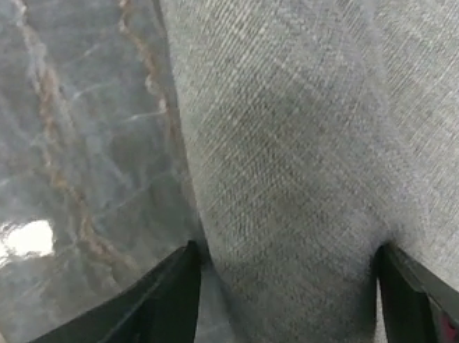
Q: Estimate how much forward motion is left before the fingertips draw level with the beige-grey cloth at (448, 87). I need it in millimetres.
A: ~49mm.
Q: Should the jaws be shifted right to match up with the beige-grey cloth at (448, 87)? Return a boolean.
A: True
